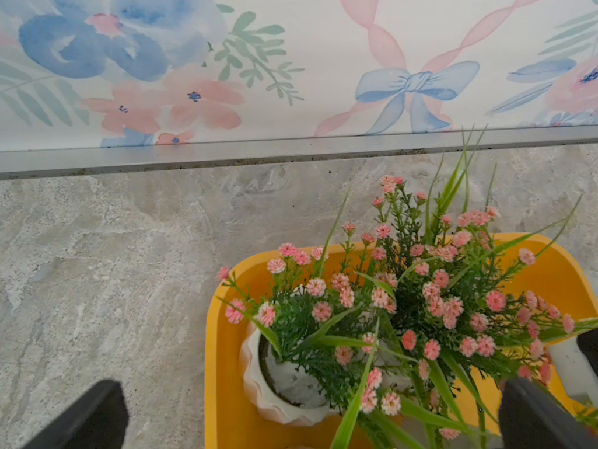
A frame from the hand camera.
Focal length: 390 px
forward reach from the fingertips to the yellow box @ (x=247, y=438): 12.4cm.
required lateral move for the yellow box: Left.
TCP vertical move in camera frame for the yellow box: Down.
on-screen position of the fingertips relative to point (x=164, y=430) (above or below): Above.
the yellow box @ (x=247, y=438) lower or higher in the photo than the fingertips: Lower.
